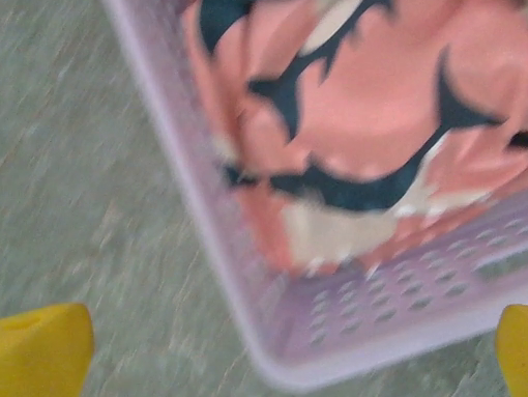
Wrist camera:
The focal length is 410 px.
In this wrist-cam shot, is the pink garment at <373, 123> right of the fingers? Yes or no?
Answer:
yes
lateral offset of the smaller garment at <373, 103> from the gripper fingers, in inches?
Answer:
1.2 in right
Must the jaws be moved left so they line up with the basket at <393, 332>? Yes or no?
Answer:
no
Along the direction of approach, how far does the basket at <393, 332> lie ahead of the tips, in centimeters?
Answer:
3.9 cm
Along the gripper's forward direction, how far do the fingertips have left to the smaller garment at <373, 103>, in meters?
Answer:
0.092 m
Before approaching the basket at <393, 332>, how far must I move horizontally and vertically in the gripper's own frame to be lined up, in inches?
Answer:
1.4 in right, then 1.8 in down
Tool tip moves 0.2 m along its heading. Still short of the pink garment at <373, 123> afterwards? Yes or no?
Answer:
no
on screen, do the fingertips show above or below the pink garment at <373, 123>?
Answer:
below
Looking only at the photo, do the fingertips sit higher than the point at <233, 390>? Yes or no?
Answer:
yes
